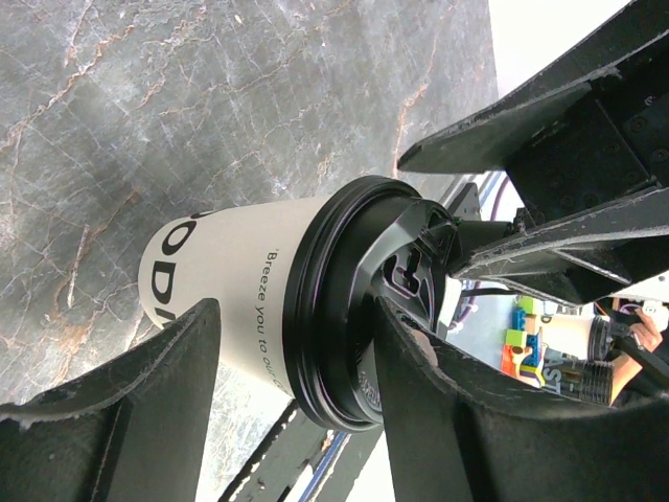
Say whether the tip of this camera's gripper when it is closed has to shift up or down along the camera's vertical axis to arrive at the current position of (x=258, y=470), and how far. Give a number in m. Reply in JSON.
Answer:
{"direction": "down", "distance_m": 0.118}

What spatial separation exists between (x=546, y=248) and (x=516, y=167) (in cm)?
7.4

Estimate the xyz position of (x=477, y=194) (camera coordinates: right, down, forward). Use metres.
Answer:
(0.172, -0.069, 0.562)

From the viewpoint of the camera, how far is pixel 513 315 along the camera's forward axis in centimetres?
79.3

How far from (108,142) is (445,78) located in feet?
1.293

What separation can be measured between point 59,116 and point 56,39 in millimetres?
29

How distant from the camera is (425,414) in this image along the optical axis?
8.6 cm

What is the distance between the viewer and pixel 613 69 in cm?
18.0

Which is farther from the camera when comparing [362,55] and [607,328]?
[607,328]

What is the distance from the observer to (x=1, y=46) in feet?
0.491

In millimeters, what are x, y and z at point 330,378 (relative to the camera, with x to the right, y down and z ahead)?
(-1, 38, 135)

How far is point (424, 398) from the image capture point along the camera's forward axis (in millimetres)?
87

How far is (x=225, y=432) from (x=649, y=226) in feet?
0.724

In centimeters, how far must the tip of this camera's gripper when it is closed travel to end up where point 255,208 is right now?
5.2

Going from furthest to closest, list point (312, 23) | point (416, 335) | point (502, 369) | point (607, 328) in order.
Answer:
point (607, 328) → point (502, 369) → point (312, 23) → point (416, 335)

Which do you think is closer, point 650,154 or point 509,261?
point 509,261

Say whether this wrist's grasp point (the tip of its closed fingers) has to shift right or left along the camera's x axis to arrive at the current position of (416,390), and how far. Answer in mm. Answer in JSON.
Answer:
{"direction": "right", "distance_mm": 30}

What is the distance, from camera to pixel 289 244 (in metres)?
0.140

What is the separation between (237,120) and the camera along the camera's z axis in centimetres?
24.5

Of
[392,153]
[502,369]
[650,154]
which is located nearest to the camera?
[650,154]

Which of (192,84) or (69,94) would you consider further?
(192,84)

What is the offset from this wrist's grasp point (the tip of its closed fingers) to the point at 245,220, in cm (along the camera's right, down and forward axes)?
(-2.1, -3.1, 2.2)

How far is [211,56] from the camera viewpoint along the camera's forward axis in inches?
8.96

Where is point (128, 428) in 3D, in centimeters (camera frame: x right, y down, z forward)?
(-3.2, 2.7, 6.6)

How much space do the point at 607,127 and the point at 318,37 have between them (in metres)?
0.186

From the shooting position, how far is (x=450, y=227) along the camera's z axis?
0.168 m

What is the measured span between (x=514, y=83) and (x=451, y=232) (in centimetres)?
58.0
